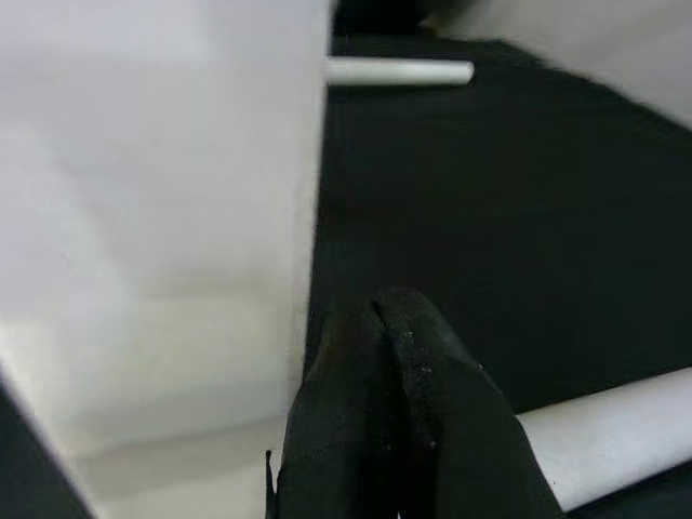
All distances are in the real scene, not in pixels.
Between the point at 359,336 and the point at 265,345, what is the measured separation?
0.067ft

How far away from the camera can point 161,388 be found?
82mm

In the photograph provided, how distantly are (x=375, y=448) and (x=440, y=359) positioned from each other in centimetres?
1.6

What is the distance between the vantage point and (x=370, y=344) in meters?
0.071

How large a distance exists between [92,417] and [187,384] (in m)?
0.019

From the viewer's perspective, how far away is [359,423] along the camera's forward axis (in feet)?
0.199

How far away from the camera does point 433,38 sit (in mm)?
762

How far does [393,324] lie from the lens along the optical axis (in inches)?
2.93

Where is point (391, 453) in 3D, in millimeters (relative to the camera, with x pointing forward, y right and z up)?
(61, 6, -27)

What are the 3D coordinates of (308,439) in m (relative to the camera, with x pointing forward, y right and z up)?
(0.060, -0.006, -0.025)

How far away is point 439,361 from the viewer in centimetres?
6.6

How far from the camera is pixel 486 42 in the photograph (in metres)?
0.758

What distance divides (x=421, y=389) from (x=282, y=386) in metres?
0.036

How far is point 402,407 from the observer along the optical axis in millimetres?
66

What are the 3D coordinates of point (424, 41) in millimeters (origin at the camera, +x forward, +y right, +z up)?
(755, 130, 378)

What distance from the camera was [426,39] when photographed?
758 millimetres
